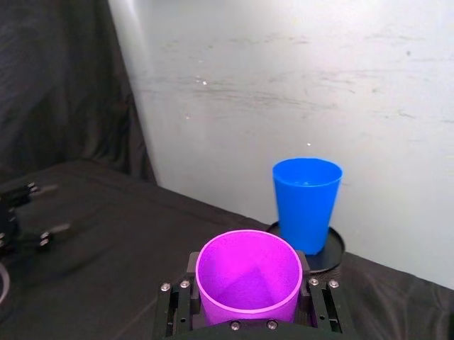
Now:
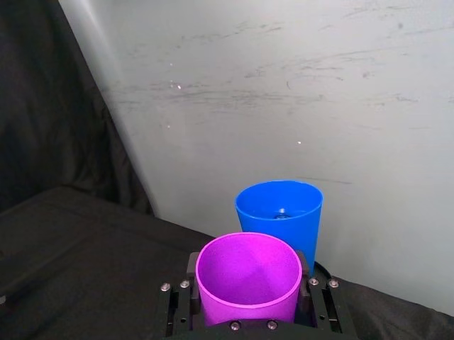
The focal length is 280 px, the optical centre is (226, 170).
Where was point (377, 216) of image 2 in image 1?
[369, 217]
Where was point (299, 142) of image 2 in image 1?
[309, 144]
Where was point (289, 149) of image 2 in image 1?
[299, 149]
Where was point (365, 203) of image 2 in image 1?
[361, 205]
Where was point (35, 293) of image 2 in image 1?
[71, 240]
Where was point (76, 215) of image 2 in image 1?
[100, 184]
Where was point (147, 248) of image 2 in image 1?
[171, 215]
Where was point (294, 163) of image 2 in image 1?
hidden
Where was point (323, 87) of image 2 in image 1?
[336, 97]
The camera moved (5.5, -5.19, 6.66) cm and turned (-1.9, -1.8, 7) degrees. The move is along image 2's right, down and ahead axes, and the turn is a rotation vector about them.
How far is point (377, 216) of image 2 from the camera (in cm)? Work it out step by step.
Same point in image 1: (369, 217)
Lens distortion: small
Corrected for the turn = (369, 217) rotated by (1.9, 1.8, -7) degrees = (384, 190)
Shift in y = 190 - 216 = -26 px
Pixels from centre = 190 - 170 = 20 px
Depth = (focal length · move down - pixels from centre · move ahead) / shift = (280 · (-5.19) - 20 · 6.66) / (-26) = (-1453.2 - 133.2) / (-26) = -1586.4 / (-26) = 61.0 cm
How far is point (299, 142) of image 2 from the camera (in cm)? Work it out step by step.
Same point in image 1: (309, 144)
Lens distortion: small
Corrected for the turn = (309, 144) rotated by (1.9, 1.8, -7) degrees = (315, 124)
Shift in y = 124 - 142 = -18 px
Pixels from centre = 124 - 170 = -46 px
Depth = (focal length · move down - pixels from centre · move ahead) / shift = (280 · (-5.19) - (-46) · 6.66) / (-18) = (-1453.2 - (-306.36)) / (-18) = -1146.84 / (-18) = 63.7 cm
